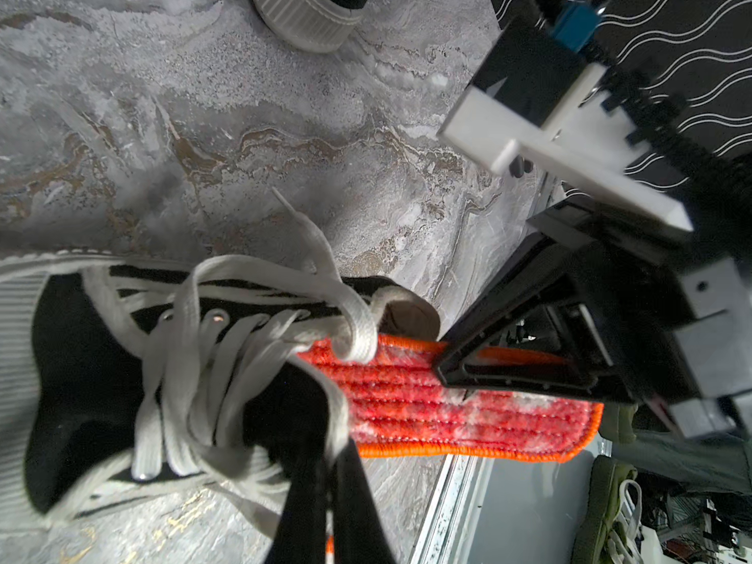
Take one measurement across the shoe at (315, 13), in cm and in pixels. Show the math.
Actual span ≈ 6.2 cm
Edges: (259, 13), (362, 13)
Span in pixels = 362 − 259 = 103 px
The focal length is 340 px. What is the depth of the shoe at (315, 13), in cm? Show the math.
Depth = focal length × actual span / span in pixels = 340 × 6.2 / 103 = 20.5 cm
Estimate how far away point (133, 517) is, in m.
0.16
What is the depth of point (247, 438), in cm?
11.3
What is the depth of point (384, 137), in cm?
29.3
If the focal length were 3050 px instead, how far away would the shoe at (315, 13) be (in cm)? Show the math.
Depth = focal length × actual span / span in pixels = 3050 × 6.2 / 103 = 183.6 cm
